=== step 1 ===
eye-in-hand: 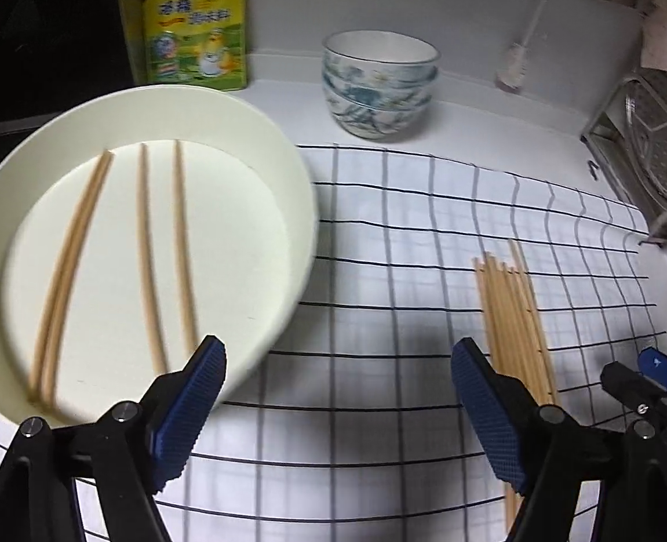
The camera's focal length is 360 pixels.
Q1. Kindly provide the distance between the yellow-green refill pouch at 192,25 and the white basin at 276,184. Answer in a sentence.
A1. The white basin at 276,184 lies at a distance from the yellow-green refill pouch at 192,25 of about 0.257 meters.

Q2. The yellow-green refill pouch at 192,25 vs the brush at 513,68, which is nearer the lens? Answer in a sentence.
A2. In the depth comparison of the yellow-green refill pouch at 192,25 and the brush at 513,68, the closer one is the yellow-green refill pouch.

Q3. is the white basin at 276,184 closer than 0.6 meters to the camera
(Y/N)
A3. Y

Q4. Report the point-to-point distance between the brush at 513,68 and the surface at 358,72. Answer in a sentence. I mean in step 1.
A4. The 3D distance between the brush at 513,68 and the surface at 358,72 comes to 0.256 meters.

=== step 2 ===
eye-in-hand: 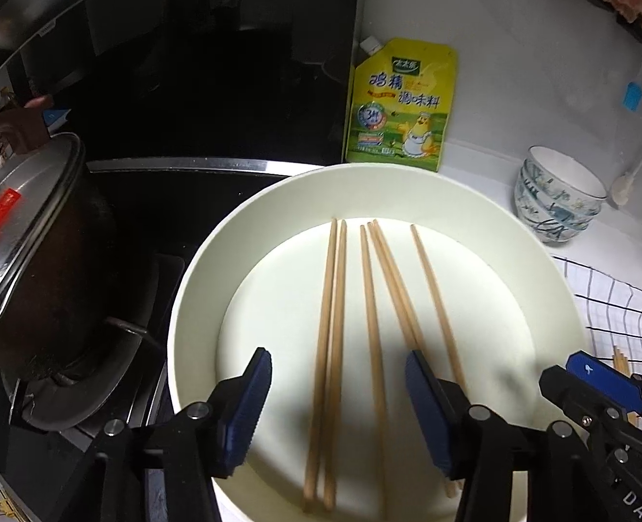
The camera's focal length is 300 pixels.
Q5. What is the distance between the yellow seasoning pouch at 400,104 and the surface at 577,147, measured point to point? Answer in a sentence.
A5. The direct distance between the yellow seasoning pouch at 400,104 and the surface at 577,147 works out to 0.286 meters.

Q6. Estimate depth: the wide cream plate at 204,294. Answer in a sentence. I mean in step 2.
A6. Looking through the camera, the wide cream plate at 204,294 is about 0.190 meters away.

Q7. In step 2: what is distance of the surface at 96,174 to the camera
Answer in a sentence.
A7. From the lens, the surface at 96,174 is about 0.380 meters away.

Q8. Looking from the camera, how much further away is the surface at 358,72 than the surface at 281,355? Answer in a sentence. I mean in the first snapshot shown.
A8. The surface at 358,72 is more remote from the camera than the surface at 281,355 by 0.039 meters.

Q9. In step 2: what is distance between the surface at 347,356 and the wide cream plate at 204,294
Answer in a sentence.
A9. Measured point to point, the surface at 347,356 and the wide cream plate at 204,294 are 0.109 meters apart.

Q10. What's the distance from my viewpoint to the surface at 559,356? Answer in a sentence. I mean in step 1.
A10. The z-distance from the camera to the surface at 559,356 is 0.267 meters.

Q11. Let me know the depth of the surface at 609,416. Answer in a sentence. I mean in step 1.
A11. The z-distance from the camera to the surface at 609,416 is 0.238 meters.

